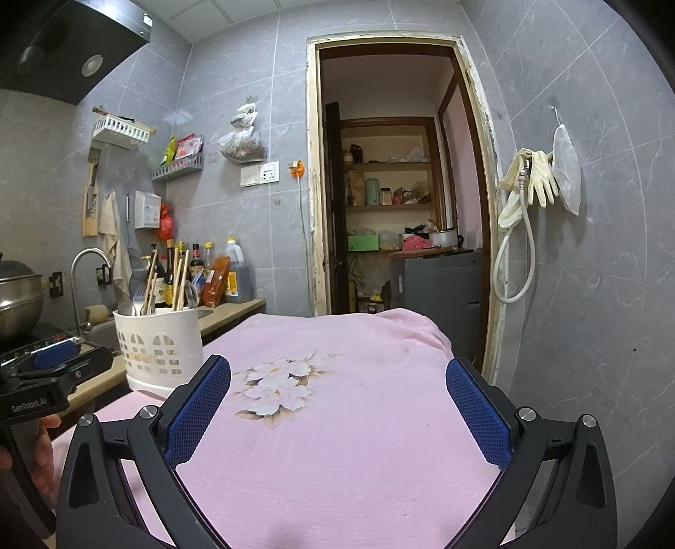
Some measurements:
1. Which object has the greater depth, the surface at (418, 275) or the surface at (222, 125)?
the surface at (418, 275)
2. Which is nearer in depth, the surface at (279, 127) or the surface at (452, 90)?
the surface at (279, 127)
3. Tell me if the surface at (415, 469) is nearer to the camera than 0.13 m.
no
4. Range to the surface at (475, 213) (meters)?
1.430 m
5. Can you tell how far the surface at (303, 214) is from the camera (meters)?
0.965 m
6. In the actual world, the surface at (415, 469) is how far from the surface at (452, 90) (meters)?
2.044 m
